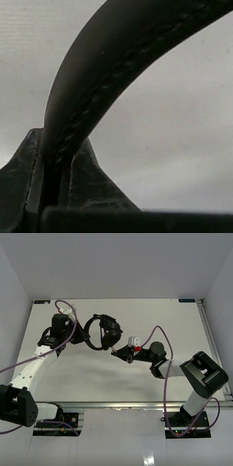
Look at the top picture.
Between the spot at pixel x=151, y=206 and the spot at pixel x=92, y=126, what's closest to the camera?
Answer: The spot at pixel x=92, y=126
Can you tell how far the spot at pixel x=92, y=185 is from the camera?
Answer: 0.093 m
The spot at pixel x=188, y=60 — depth?
Answer: 0.436 m
Is the spot at pixel x=51, y=36 nearer than 0.49 m to the camera or not? (yes/no)
Answer: Yes
What's the spatial distance between the spot at pixel x=153, y=130 and the spot at pixel x=188, y=60?
Answer: 0.084 m
Is the spot at pixel x=153, y=130 more than 1 m from where the picture was taken? (yes/no)
Answer: No
